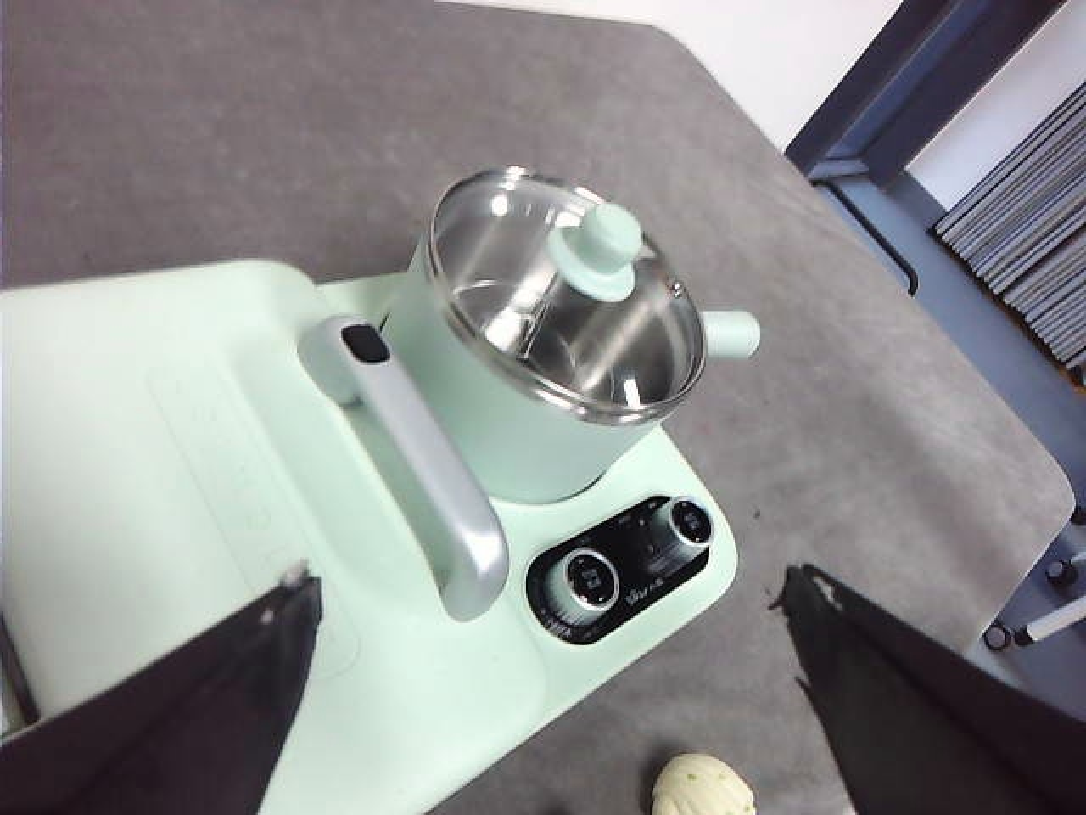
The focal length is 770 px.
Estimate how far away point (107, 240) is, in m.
0.444
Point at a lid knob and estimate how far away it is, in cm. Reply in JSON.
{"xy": [594, 253], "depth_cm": 35.8}
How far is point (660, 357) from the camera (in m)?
0.414
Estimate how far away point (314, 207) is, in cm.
53.9
